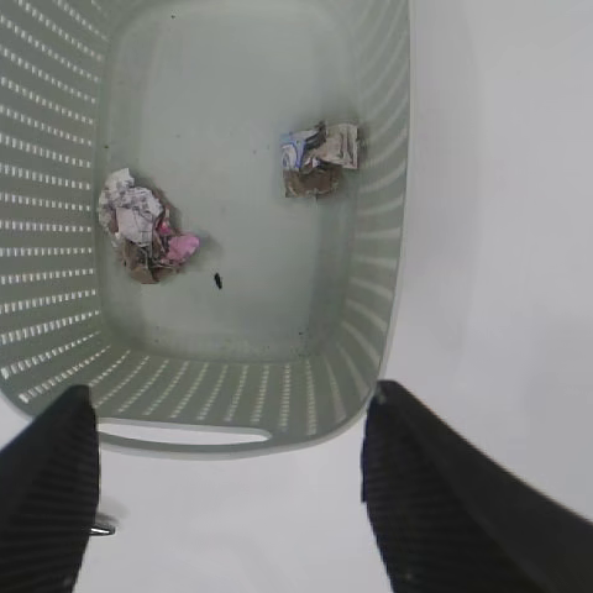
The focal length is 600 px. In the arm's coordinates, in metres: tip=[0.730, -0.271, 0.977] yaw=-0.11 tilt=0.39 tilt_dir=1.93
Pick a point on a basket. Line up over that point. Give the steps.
Basket: pixel (182, 92)
Where the gripper would land: (288, 296)
Error right in the image ≈ -0.056 m
Error up in the image ≈ 0.103 m
Image right, in the arm's axes = (cos(yaw), sin(yaw)) = (cos(-0.11), sin(-0.11)) = (0.994, -0.110)
Image up, in the arm's axes = (-sin(yaw), cos(yaw)) = (0.110, 0.994)
Move = error right * image right + error up * image up = -0.056 * (0.994, -0.110) + 0.103 * (0.110, 0.994) = (-0.044, 0.109) m
New position = tip + move = (0.730, -0.271) + (-0.044, 0.109) = (0.686, -0.162) m
Distance to move = sqrt((-0.044)^2 + 0.109^2) = 0.118 m
Already lined up (within 0.02 m)? 0.118 >= 0.02, so no
